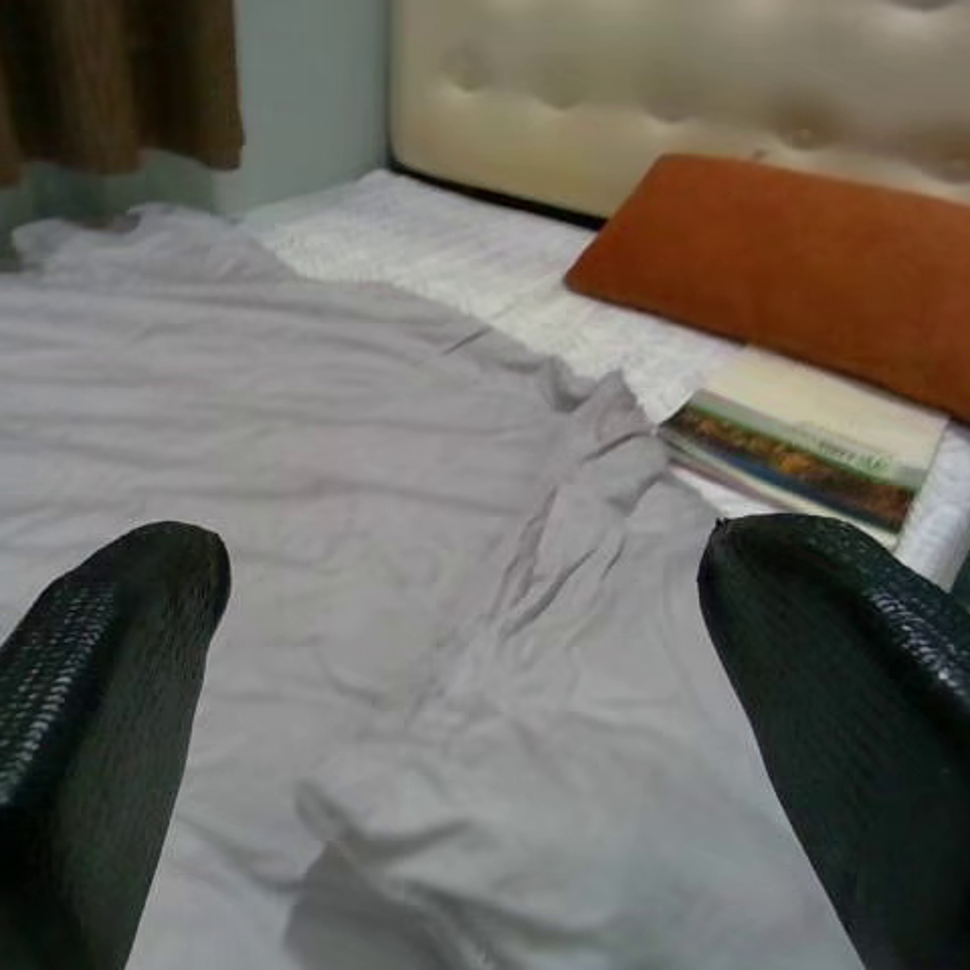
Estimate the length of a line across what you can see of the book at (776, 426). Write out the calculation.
Real span ≈ 20.2 cm
Endpoints: (694, 395), (922, 483)
Span in pixels = sqrt((922 - 694)^2 + (483 - 395)^2) = 244 px
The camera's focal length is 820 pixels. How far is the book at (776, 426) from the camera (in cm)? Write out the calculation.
Depth = focal length * real span / span in pixels = 820 * 20.2 / 244 = 67.9 cm
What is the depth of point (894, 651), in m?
0.067
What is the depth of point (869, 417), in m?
0.755
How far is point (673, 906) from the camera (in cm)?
31.0
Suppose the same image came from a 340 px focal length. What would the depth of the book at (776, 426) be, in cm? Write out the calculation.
Depth = focal length * real span / span in pixels = 340 * 20.2 / 244 = 28.1 cm
